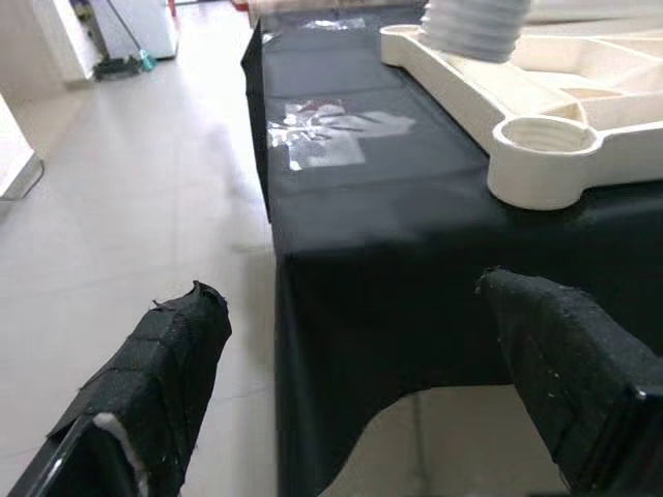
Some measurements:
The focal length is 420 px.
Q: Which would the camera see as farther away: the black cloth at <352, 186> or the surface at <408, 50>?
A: The surface at <408, 50>
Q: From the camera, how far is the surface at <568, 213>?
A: Roughly 25.1 centimeters
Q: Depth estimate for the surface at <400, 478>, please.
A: Roughly 81.6 centimeters
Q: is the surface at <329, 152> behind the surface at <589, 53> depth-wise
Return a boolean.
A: False
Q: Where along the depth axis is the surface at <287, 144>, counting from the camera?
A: Roughly 36.0 centimeters
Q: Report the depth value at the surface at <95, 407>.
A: Roughly 6.1 centimeters
